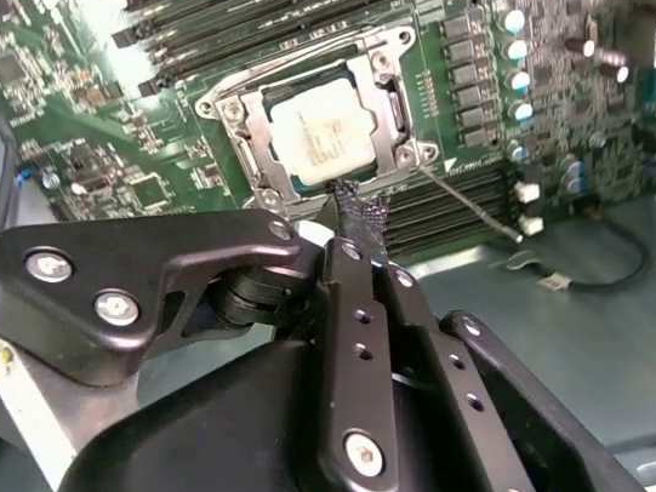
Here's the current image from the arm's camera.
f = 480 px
<question>How far into the scene is the spot at pixel (117, 176), counting from the camera? I need it in metres.</question>
<answer>Close to 0.235 m.</answer>
<question>How far into the scene is the thin metal rod near (466, 202), counting from the camera? I need it in metres.</question>
<answer>Close to 0.251 m.</answer>
<question>How far into the scene is the cpu cover near (300, 66), counting from the camera? I need it in metres.</question>
<answer>Close to 0.211 m.</answer>
<question>How far into the scene is the motherboard near (81, 120), counting from the camera? I need it in metres.</question>
<answer>Close to 0.219 m.</answer>
<question>How far into the scene is the spot at pixel (588, 296), counting from the camera? I need it in metres.</question>
<answer>Close to 0.221 m.</answer>
<question>How far into the scene is the spot at pixel (434, 15), counting from the camera? I need it in metres.</question>
<answer>Close to 0.207 m.</answer>
<question>The spot at pixel (4, 192) is how far from the camera? I need it in metres.</question>
<answer>The depth is 0.201 m.</answer>
